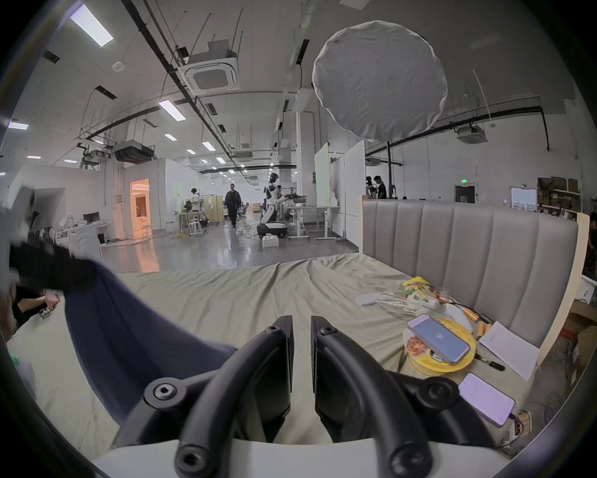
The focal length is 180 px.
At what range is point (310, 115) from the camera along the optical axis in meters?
5.440

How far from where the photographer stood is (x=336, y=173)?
3.825 meters

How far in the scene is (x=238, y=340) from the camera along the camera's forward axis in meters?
0.426

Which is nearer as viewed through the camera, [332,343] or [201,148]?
[332,343]

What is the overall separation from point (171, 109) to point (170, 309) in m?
4.924

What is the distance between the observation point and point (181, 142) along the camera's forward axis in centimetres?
590.2

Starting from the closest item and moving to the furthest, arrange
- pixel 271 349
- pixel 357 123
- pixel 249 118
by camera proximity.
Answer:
pixel 271 349 → pixel 357 123 → pixel 249 118

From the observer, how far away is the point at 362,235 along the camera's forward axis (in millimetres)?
1125

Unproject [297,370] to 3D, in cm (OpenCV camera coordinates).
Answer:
(-0.4, 28.9, 33.4)

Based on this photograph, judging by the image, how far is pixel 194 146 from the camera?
6.218m

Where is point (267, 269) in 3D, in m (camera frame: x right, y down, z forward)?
(-0.169, 0.163, 0.958)

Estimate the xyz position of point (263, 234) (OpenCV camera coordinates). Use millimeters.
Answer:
(-791, -110, 4112)

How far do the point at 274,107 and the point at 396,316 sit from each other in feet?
24.273

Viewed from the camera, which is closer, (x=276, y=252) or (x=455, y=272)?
(x=455, y=272)

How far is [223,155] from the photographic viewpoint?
6.841 meters

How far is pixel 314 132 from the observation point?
5.613 m

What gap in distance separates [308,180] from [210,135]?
4.398 metres

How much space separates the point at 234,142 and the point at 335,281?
319.08 inches

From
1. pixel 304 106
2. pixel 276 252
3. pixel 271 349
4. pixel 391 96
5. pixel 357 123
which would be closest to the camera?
pixel 271 349

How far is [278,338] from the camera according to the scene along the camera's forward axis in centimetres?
7.8

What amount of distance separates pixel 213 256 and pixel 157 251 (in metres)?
1.881

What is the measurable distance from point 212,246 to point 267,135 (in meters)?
5.609

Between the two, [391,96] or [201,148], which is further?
[201,148]
